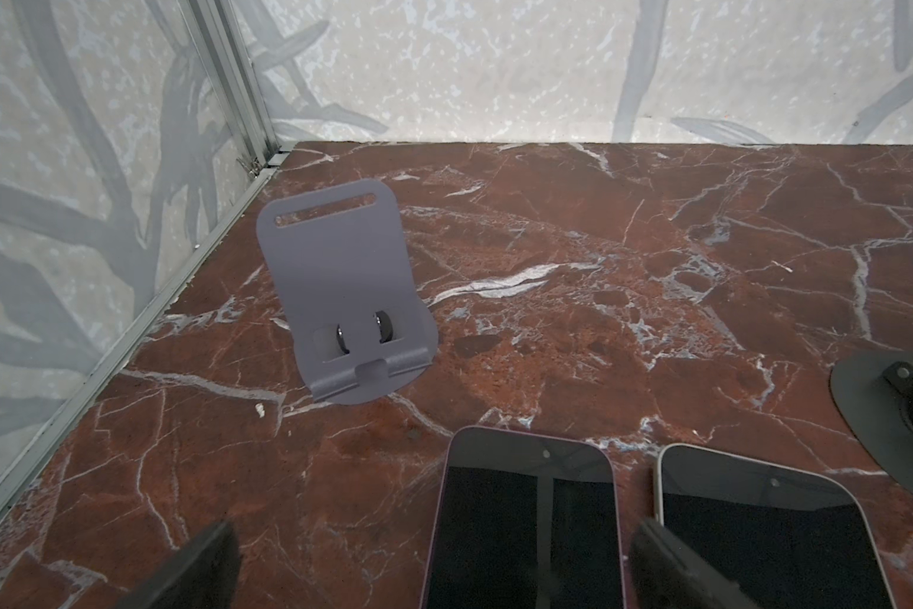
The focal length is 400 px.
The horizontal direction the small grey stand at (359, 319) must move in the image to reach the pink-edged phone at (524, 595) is right.
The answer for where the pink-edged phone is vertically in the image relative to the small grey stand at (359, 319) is down.
